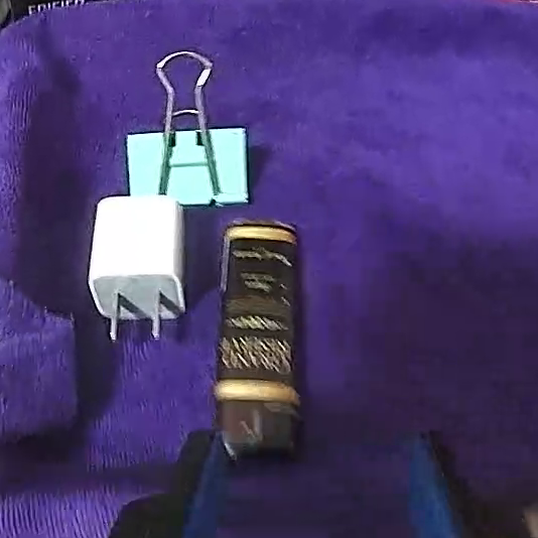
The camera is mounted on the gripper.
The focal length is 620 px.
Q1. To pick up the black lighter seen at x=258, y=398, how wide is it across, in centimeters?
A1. Approx. 2 centimeters

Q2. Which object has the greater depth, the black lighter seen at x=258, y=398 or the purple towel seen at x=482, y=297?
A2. The purple towel

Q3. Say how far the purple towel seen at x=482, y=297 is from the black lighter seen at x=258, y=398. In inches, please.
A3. Approx. 3 inches

